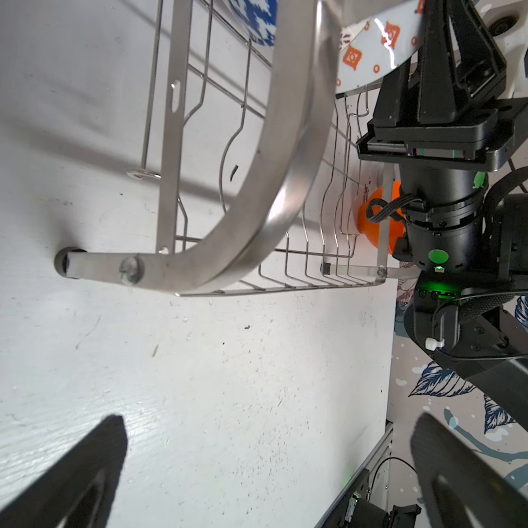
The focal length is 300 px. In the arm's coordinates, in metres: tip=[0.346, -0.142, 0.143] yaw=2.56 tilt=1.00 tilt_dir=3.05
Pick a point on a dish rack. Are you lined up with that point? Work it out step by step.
Dish rack: pixel (240, 244)
Where the gripper would land if lowered vertically: (81, 346)
Gap right in the picture: about -0.017 m (measured in the arm's xy plane; from this camera angle, the point appears right of the landing spot)
Gap up in the picture: about 0.055 m
Picture right, in the arm's axes = (cos(yaw), sin(yaw)) = (cos(2.56), sin(2.56)) = (-0.836, 0.549)
Picture up, in the arm's axes = (-sin(yaw), cos(yaw)) = (-0.549, -0.836)
Move = gap right * picture right + gap up * picture up = -0.017 * (-0.836, 0.549) + 0.055 * (-0.549, -0.836) = (-0.016, -0.055) m
New position = tip + move = (0.346, -0.142) + (-0.016, -0.055) = (0.330, -0.197) m
Length of the move = sqrt((-0.016)^2 + (-0.055)^2) = 0.057 m
Lined up (within 0.02 m)? 0.057 >= 0.02, so no
